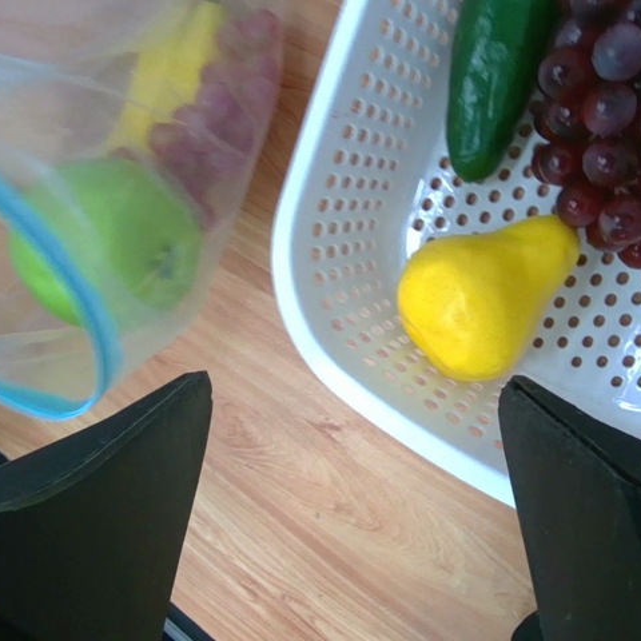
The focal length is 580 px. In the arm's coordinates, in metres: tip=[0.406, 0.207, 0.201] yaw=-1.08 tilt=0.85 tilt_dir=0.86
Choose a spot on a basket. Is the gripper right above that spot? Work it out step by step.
Basket: pixel (326, 267)
Going straight down, the gripper lands at: (448, 334)
Error right in the picture: about -0.062 m
Error up in the picture: about 0.029 m
Picture right, in the arm's axes = (cos(yaw), sin(yaw)) = (cos(-1.08), sin(-1.08)) = (0.471, -0.882)
Picture up, in the arm's axes = (-sin(yaw), cos(yaw)) = (0.882, 0.471)
Move = error right * picture right + error up * picture up = -0.062 * (0.471, -0.882) + 0.029 * (0.882, 0.471) = (-0.004, 0.068) m
Target = tip + move = (0.406, 0.207) + (-0.004, 0.068) = (0.402, 0.275) m
Distance to move = sqrt((-0.004)^2 + 0.068^2) = 0.068 m
Lined up (within 0.02 m)? 0.068 >= 0.02, so no
